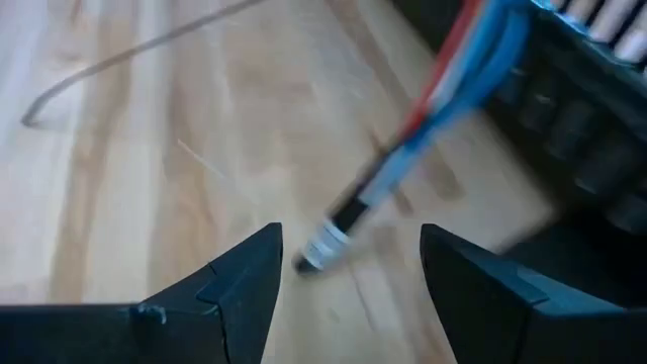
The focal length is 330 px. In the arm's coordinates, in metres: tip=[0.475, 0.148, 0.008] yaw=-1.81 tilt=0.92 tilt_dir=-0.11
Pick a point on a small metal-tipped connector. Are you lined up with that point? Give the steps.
Small metal-tipped connector: pixel (326, 243)
Going straight down, the gripper lands at: (358, 256)
Error right in the picture ~ -0.011 m
Error up in the picture ~ 0.002 m
Picture right, in the arm's axes = (cos(yaw), sin(yaw)) = (cos(-1.81), sin(-1.81)) = (-0.237, -0.972)
Picture up, in the arm's axes = (-sin(yaw), cos(yaw)) = (0.972, -0.237)
Move = error right * picture right + error up * picture up = -0.011 * (-0.237, -0.972) + 0.002 * (0.972, -0.237) = (0.005, 0.010) m
New position = tip + move = (0.475, 0.148) + (0.005, 0.010) = (0.480, 0.158) m
Distance to move = sqrt(0.005**2 + 0.010**2) = 0.011 m
Lined up (within 0.02 m)? 0.011 < 0.02, so yes
